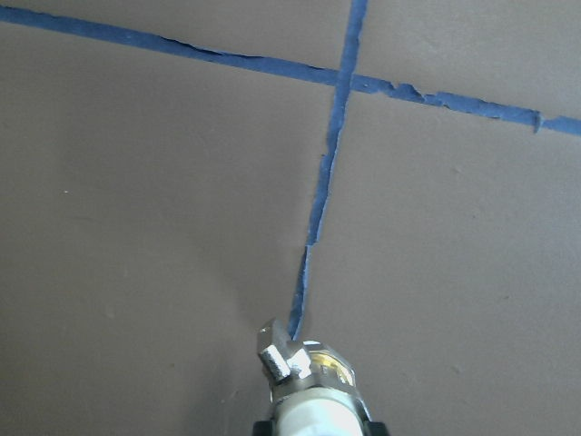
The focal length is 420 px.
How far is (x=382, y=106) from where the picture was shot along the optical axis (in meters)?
0.266

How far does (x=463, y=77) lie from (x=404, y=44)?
43mm

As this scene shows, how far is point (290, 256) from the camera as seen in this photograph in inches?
10.50

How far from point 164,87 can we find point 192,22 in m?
0.044

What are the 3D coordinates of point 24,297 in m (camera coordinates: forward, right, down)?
(0.263, -0.166, 0.048)

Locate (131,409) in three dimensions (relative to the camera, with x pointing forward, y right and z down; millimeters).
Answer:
(266, -101, 119)

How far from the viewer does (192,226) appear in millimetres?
265

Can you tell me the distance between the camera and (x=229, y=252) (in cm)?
26.6

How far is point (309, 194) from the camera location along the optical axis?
0.266 m

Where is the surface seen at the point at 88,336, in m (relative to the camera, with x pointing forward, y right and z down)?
(0.265, -0.127, 0.073)

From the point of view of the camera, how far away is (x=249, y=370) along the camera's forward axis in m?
0.267

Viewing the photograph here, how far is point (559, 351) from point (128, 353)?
0.276 m

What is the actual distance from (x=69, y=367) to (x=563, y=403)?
318 millimetres

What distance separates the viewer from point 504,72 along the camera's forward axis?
26.7 cm

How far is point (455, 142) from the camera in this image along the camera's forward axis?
0.878ft

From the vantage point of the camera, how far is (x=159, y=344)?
266 mm

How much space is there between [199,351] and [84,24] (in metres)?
0.216

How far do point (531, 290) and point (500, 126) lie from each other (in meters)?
0.107
